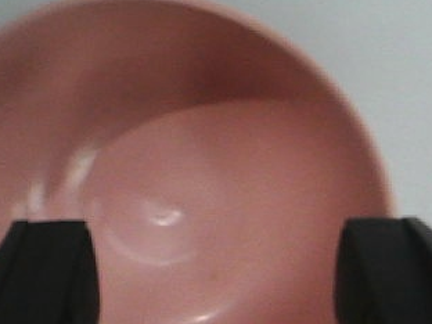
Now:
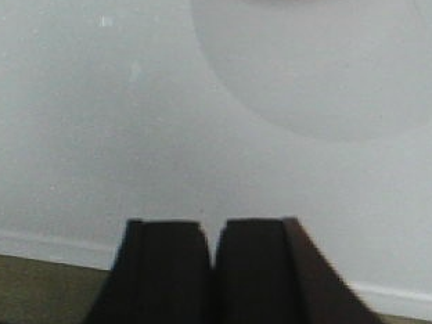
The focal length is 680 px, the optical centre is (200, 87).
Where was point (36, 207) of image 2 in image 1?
out of view
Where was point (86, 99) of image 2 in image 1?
out of view
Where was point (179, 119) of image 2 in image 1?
out of view
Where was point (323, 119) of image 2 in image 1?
out of view
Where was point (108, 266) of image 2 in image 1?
out of view
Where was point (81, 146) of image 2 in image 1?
out of view
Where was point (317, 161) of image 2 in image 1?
out of view
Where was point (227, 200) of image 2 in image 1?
out of view
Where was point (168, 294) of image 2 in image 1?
on the gripper
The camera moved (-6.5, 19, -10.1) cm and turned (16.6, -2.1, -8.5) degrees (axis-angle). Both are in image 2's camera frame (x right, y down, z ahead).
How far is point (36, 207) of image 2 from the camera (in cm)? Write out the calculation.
Match in image 1: out of view, so can't triangulate
Depth ≈ 28.8 cm
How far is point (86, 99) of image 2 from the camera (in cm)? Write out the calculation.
Match in image 1: out of view, so can't triangulate
Depth ≈ 30.1 cm
